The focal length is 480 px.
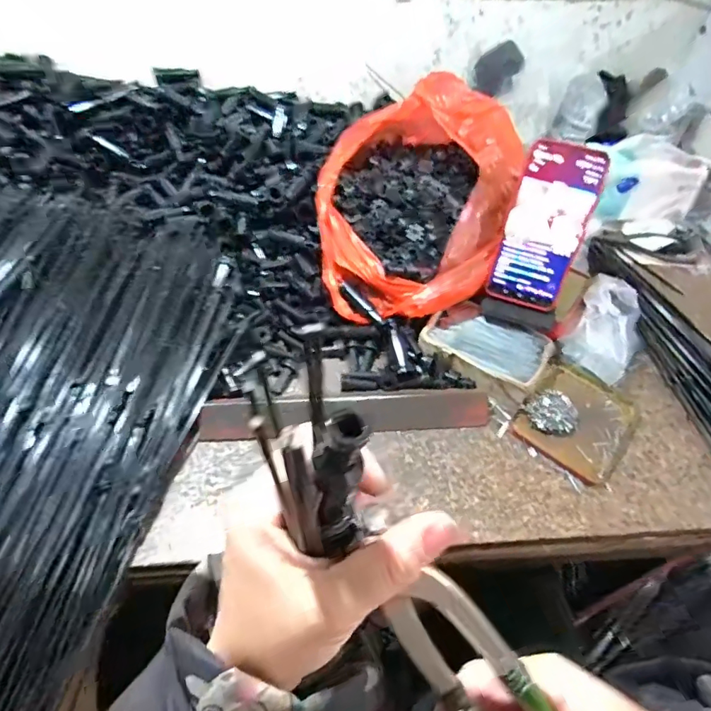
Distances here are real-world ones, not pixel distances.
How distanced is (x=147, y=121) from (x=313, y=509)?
67.3 centimetres

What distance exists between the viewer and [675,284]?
0.677 meters

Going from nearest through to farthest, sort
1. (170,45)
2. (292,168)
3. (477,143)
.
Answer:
(477,143), (292,168), (170,45)

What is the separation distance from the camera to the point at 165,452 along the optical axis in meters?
0.432

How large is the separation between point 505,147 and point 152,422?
1.546ft

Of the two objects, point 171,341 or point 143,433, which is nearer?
point 143,433

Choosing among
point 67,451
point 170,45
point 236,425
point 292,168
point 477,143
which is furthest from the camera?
point 170,45

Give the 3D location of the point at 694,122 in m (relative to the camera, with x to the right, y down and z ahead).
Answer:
(0.517, -0.356, 0.727)

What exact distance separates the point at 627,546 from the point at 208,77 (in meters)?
0.878

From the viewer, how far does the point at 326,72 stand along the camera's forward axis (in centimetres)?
80.0

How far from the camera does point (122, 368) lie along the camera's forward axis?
0.452 metres

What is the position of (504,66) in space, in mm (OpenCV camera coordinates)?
(200, -389, 640)

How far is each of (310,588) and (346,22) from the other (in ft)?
2.732

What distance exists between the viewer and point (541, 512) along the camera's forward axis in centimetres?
43.9

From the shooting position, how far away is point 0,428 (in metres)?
0.389

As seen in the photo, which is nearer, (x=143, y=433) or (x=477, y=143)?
(x=143, y=433)

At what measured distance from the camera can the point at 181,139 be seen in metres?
0.677

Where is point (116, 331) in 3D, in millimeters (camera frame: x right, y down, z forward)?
(-235, -24, 467)

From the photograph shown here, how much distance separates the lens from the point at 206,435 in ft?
1.507

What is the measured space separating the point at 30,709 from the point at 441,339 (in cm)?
45.4

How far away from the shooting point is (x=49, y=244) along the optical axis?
481 mm

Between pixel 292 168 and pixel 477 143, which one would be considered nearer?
pixel 477 143

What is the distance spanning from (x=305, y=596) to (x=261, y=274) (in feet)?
1.410
